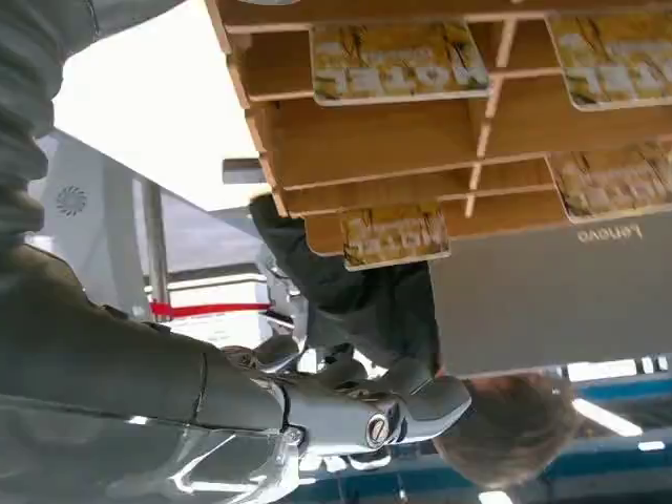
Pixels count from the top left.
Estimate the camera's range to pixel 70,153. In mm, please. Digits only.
1406
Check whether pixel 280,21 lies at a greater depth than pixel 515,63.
no
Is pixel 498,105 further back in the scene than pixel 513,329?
no
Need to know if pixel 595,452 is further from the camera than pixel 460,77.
yes
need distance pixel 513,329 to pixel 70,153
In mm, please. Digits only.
1437
